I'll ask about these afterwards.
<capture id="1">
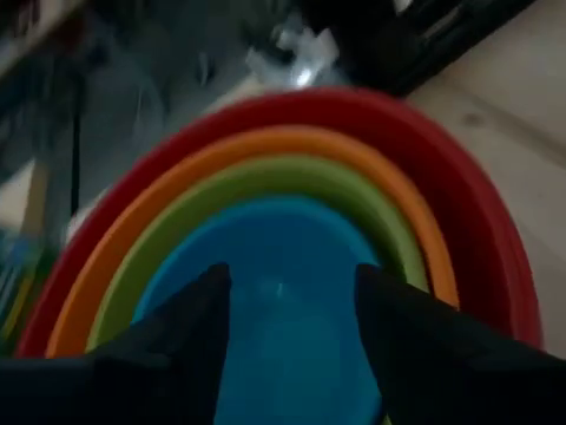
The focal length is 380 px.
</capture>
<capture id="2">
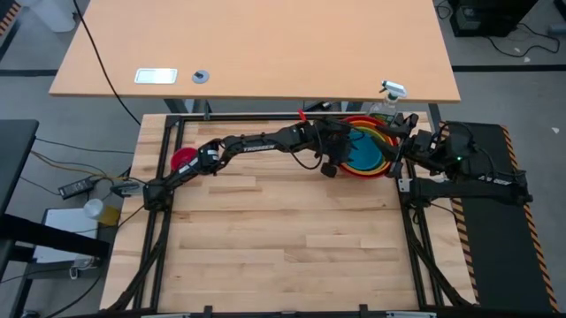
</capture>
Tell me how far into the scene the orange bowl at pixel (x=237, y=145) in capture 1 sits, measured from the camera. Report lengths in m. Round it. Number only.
0.21
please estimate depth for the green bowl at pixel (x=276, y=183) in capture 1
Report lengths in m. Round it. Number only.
0.20
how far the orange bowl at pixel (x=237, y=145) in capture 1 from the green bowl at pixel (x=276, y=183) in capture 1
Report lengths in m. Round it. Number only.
0.03
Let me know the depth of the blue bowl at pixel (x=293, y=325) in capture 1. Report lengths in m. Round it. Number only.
0.20
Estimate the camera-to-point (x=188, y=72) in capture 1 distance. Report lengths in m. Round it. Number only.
2.14
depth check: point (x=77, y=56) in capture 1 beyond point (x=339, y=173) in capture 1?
Yes
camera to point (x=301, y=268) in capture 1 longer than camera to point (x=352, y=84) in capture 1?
No
